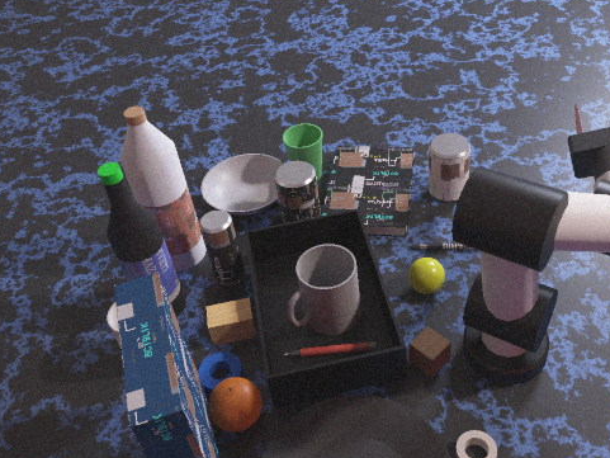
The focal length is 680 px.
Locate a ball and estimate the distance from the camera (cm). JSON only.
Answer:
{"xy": [426, 275], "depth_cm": 107.8}

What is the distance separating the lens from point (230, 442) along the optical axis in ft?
3.192

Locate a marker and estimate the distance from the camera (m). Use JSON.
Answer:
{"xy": [334, 349], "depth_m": 1.045}

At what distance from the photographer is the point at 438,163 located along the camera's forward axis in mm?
1210

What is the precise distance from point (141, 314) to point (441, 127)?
2.795ft

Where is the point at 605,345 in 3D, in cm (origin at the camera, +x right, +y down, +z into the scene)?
(44.9, 17.4, 100.8)

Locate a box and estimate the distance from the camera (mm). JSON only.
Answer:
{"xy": [168, 399], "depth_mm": 716}

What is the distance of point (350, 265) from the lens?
106.8cm

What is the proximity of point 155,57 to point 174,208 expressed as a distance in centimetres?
79.3

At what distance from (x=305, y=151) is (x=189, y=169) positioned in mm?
281

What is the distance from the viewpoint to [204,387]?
3.364 feet

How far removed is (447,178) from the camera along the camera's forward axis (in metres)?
1.225

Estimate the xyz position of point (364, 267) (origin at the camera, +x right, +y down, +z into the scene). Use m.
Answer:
(0.103, 0.065, 1.173)

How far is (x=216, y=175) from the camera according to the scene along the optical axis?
135.4 cm

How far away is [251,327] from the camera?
108.0cm

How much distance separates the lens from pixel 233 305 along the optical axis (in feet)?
3.572

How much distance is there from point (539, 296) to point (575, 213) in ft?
0.560
